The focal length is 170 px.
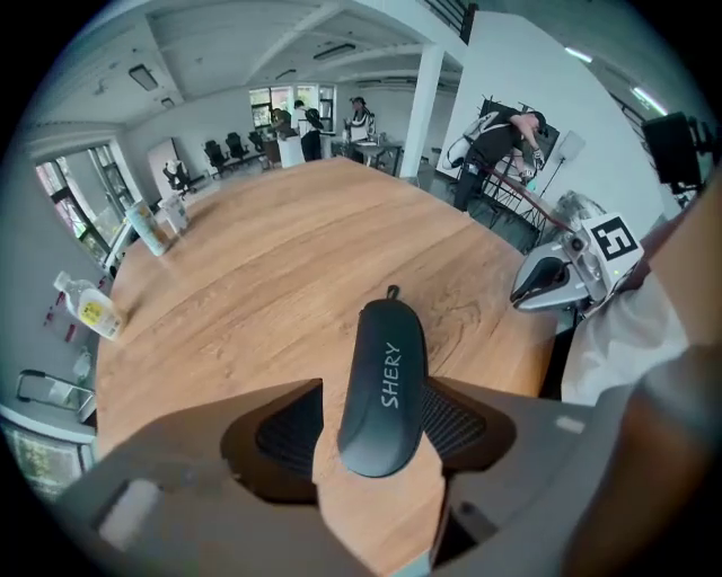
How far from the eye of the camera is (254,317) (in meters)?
0.209

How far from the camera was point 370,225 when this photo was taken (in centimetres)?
33.9

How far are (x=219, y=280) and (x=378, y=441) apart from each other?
1.050 feet

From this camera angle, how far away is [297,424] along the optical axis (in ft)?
0.196

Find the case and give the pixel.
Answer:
(384,383)

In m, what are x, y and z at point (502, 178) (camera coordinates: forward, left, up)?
(0.979, -1.067, 0.896)

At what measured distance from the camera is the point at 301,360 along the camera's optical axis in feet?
0.607

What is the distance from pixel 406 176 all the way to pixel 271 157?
2755mm

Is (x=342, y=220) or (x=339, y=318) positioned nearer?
(x=339, y=318)

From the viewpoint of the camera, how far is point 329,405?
0.160 m

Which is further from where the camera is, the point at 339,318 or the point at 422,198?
the point at 422,198

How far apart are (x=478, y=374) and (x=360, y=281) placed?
20.9 centimetres

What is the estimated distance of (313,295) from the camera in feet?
0.774

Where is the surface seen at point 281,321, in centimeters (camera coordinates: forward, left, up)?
(21.0, 11.1, -3.9)

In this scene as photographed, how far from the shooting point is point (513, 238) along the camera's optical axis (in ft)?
5.100

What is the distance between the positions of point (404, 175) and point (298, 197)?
2.753 metres

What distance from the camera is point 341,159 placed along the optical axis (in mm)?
625

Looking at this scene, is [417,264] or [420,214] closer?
[417,264]
